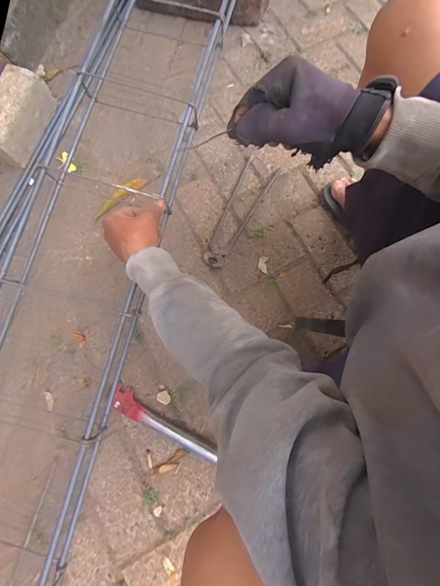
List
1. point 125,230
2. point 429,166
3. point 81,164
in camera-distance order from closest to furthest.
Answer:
point 429,166
point 125,230
point 81,164

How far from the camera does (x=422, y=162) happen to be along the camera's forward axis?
287 mm

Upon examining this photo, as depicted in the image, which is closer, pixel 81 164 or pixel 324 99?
pixel 324 99

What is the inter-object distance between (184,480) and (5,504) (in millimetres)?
324

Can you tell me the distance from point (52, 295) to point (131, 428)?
333mm

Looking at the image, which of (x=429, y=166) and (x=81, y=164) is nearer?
(x=429, y=166)

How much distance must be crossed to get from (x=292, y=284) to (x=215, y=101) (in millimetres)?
514

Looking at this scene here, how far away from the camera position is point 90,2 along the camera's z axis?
0.764 meters

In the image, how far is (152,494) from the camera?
0.617 metres

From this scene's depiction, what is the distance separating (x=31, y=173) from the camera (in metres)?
0.691

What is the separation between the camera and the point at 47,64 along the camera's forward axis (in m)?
0.733

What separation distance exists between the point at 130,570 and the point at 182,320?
529 mm

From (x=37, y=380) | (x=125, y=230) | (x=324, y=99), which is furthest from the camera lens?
(x=37, y=380)

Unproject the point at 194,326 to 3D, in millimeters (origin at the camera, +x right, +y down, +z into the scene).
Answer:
(-30, 38, 365)

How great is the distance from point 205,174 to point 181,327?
0.479 metres

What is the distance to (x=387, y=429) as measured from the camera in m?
0.221

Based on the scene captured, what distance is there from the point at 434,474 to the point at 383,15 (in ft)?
1.366

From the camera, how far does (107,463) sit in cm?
62.0

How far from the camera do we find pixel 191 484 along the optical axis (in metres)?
0.618

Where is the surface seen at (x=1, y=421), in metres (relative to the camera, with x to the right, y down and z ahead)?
(-0.442, 0.255, 0.637)

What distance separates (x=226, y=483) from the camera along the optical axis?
0.254 metres

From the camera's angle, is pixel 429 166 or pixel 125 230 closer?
pixel 429 166

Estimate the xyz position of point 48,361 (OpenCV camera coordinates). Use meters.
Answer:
(-0.360, 0.140, 0.652)
